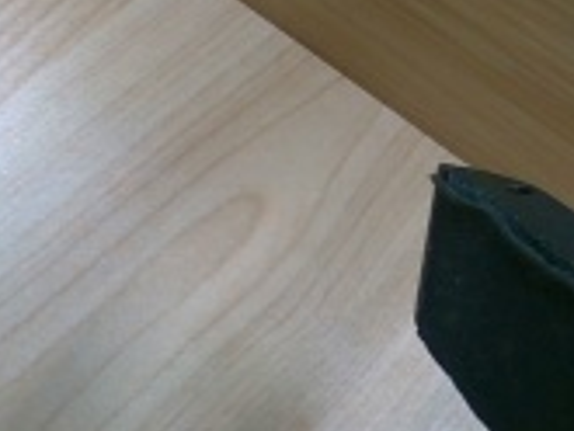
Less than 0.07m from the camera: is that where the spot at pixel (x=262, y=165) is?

no

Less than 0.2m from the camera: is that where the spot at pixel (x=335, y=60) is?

yes

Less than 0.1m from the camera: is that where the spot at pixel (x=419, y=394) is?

no

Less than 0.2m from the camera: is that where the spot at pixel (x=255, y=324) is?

yes

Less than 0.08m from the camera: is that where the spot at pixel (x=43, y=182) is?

no

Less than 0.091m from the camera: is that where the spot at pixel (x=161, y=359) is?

no

